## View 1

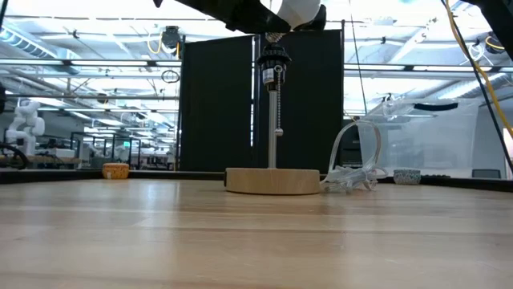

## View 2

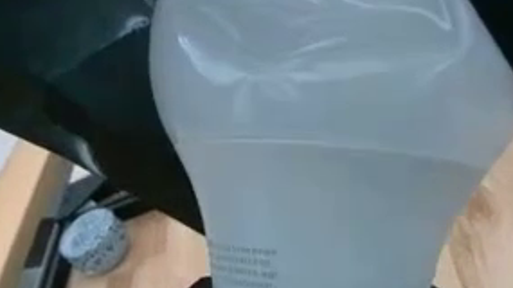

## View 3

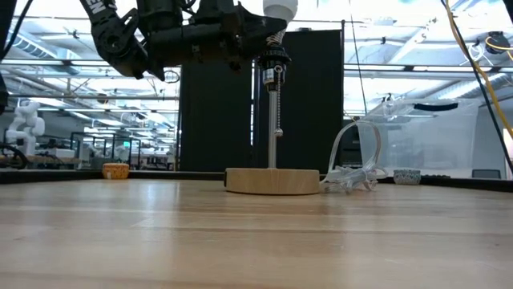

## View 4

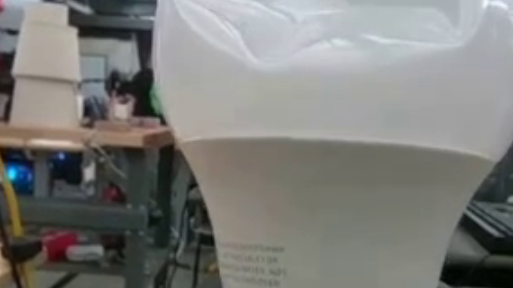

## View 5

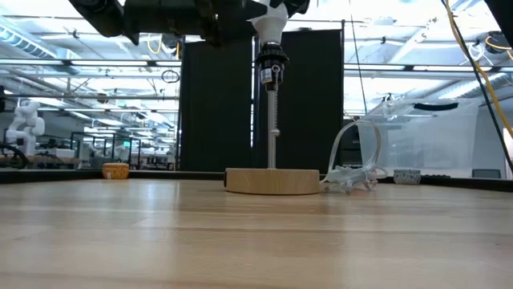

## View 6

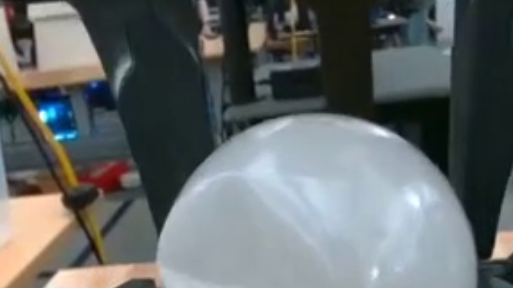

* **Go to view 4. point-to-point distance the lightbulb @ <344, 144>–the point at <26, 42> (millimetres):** 2205
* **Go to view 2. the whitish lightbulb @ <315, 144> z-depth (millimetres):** 73
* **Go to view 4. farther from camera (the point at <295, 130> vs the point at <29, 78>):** point at <29, 78>
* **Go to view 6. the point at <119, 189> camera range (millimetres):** 2347
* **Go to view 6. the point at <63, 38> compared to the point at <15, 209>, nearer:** point at <15, 209>
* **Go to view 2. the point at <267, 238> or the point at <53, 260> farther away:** point at <53, 260>
